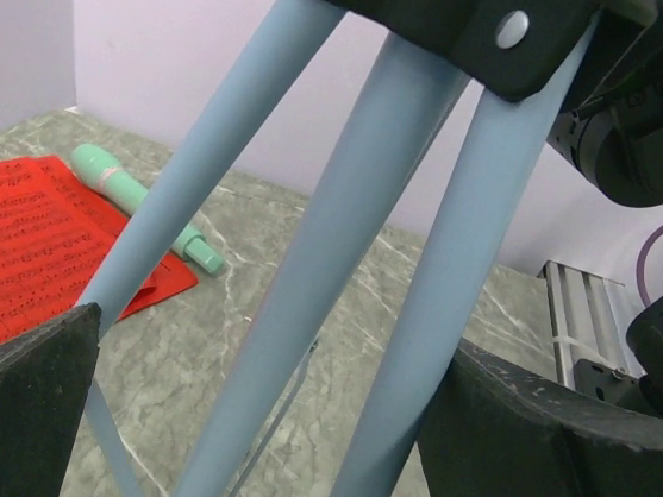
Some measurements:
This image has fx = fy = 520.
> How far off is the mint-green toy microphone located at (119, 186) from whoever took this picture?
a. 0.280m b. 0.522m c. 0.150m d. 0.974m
b
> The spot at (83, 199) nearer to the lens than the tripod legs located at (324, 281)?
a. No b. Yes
a
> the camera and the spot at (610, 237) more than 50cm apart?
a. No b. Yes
b
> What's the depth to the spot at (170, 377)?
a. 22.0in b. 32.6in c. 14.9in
c
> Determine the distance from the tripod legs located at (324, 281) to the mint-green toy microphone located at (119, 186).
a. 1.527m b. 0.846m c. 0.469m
c
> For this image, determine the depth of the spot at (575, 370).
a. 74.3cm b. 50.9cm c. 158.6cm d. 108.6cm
b
